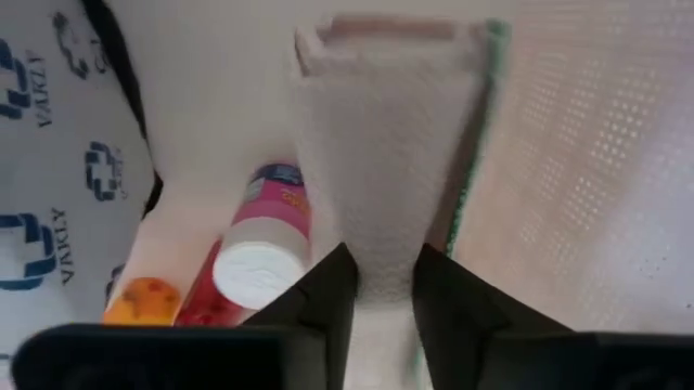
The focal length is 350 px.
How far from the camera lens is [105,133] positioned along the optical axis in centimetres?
15.1

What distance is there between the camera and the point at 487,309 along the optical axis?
0.07 meters

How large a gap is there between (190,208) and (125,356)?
0.20 meters

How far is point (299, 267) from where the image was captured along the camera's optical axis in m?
0.16

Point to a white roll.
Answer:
[386,152]

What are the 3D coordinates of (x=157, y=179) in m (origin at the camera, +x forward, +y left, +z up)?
(0.210, 0.115, 0.011)

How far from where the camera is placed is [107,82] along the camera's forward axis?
16.0 centimetres

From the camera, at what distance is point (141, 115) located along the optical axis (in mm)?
191

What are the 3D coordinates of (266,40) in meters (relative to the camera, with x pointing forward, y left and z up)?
(0.175, 0.042, 0.079)

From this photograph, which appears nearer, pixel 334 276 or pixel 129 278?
pixel 334 276

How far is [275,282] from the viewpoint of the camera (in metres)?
0.16

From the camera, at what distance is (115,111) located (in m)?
0.16

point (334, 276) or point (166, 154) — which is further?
point (166, 154)

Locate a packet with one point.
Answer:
(54, 163)

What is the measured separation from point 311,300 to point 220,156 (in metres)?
0.16

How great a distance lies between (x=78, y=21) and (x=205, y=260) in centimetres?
14.6

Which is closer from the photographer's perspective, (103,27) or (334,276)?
(334,276)

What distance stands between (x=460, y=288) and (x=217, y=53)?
16.6cm

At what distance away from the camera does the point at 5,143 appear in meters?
0.10
